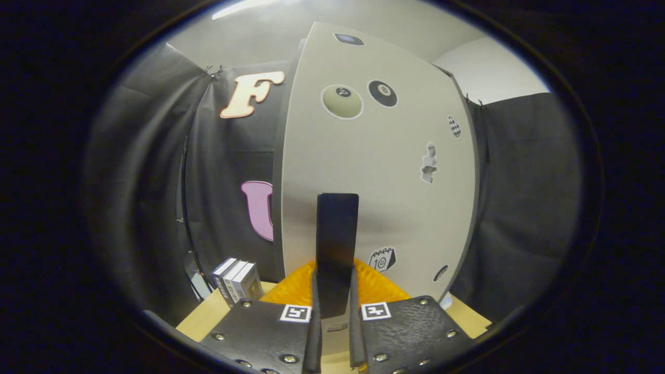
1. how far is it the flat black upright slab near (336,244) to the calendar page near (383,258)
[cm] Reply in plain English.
Approximately 8.8 centimeters.
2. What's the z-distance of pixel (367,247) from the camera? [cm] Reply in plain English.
Around 16.6 centimeters.
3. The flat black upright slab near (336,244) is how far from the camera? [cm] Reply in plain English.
The depth is 12.1 centimeters.
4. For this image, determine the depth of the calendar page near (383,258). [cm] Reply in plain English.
The depth is 17.7 centimeters.
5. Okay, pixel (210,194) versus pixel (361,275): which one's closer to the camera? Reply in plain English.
Pixel (361,275), it seems.
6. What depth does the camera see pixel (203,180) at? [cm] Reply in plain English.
Close to 41.4 centimeters.
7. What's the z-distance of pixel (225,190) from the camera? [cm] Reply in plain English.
Somewhere near 43.7 centimeters.
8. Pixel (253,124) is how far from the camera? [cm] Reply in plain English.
It's roughly 43.6 centimeters from the lens.
